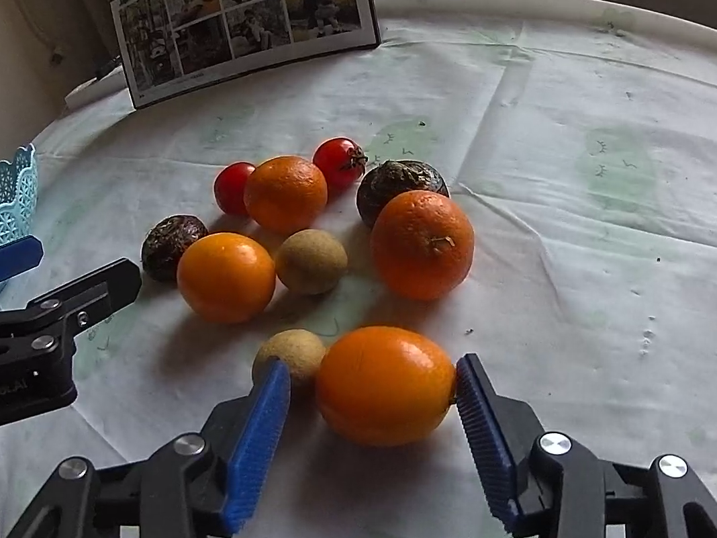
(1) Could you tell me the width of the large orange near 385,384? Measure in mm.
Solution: My estimate is 39 mm.
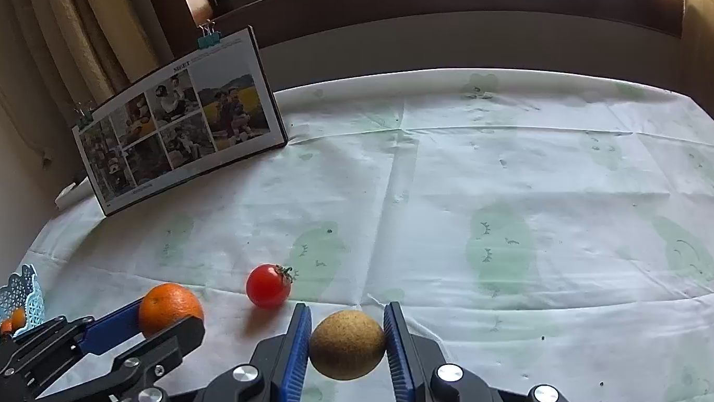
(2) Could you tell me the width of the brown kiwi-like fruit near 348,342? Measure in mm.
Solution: My estimate is 26 mm.
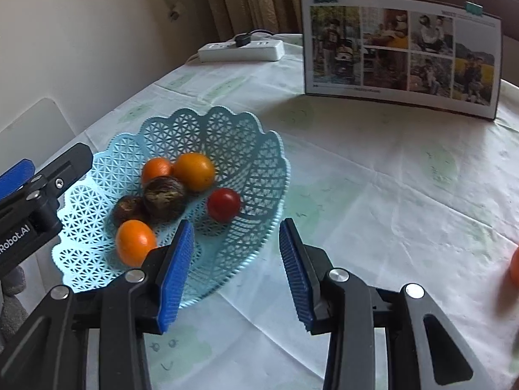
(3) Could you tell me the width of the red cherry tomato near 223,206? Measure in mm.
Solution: My estimate is 28 mm.
